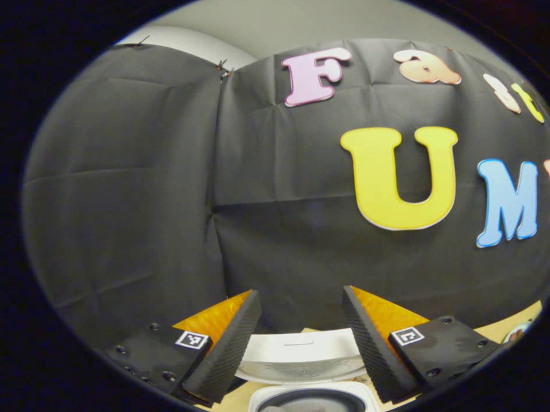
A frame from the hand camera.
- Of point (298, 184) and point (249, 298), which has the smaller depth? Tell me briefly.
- The nearer one is point (249, 298).
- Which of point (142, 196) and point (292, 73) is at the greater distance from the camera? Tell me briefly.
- My answer is point (292, 73).
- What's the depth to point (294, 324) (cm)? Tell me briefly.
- It's 60.5 centimeters away.
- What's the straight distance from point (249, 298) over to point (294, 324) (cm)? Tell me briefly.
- Estimated: 66.8 centimeters.
